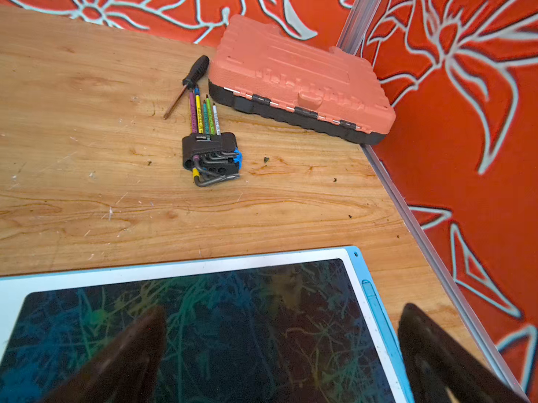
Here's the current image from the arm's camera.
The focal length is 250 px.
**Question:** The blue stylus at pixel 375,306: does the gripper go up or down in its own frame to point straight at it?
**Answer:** down

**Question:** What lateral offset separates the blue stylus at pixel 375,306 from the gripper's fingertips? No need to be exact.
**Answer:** 3 inches right

